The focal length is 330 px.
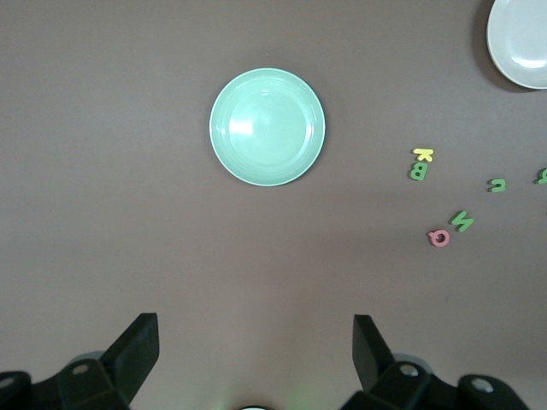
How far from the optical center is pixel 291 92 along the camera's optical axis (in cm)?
57.5

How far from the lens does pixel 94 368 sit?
10.5 cm

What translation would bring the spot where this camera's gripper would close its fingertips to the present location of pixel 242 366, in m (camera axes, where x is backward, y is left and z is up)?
(-0.516, 0.060, -0.263)

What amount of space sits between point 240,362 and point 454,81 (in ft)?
2.198

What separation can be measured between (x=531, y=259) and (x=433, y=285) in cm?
18.9

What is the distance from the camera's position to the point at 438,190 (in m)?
0.607

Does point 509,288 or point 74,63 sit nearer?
point 74,63

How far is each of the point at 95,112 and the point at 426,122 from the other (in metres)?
0.595

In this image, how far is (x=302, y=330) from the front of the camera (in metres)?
0.663

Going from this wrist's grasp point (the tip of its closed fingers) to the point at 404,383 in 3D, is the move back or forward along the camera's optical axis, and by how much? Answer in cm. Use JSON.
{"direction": "back", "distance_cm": 6.6}

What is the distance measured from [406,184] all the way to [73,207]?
626 millimetres

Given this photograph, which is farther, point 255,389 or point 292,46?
point 255,389

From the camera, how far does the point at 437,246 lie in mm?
625

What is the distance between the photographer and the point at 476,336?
657 mm

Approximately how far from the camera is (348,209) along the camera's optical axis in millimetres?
617

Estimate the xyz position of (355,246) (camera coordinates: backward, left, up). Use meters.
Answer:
(-0.629, -0.151, -0.072)

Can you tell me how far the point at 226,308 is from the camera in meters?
0.657

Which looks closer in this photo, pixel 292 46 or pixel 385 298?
pixel 292 46

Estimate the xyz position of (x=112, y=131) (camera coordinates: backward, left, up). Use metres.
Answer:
(-0.600, 0.299, 0.141)

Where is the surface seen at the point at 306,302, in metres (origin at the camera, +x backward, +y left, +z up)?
(-0.652, -0.059, -0.185)

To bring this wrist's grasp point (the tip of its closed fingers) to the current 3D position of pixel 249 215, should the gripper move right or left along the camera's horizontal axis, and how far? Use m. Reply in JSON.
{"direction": "left", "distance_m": 0.039}

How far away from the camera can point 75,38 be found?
0.574 meters

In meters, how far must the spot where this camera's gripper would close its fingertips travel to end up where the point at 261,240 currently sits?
0.467

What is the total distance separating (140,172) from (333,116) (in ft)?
1.206

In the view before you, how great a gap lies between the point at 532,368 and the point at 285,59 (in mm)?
774
